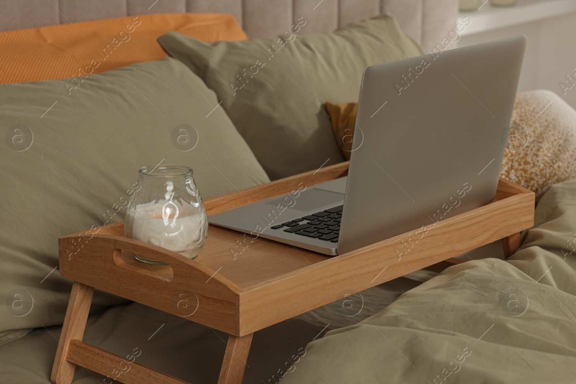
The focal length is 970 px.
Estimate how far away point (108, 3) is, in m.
1.775
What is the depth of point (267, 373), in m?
1.225
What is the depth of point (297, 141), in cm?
175.2
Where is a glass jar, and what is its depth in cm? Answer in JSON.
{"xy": [167, 211], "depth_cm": 117.3}
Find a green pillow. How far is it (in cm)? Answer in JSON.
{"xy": [291, 85], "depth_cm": 176.3}
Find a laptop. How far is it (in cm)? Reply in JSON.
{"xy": [404, 155], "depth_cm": 118.0}
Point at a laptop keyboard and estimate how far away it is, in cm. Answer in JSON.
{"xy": [316, 224], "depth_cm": 130.3}
